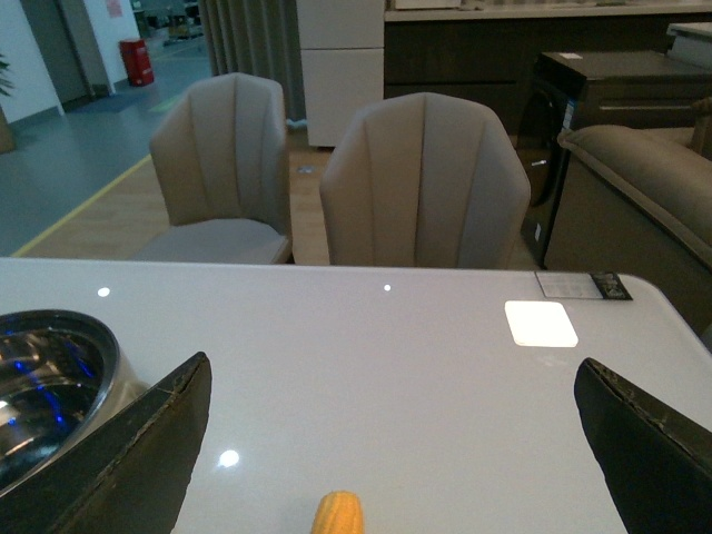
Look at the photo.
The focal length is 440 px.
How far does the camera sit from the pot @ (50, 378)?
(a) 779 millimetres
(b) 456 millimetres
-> (b) 456 millimetres
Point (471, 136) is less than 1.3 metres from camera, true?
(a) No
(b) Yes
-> (b) Yes
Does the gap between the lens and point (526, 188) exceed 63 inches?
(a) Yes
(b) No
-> (b) No
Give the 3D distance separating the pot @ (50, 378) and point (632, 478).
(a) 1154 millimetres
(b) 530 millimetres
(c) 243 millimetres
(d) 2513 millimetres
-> (b) 530 millimetres
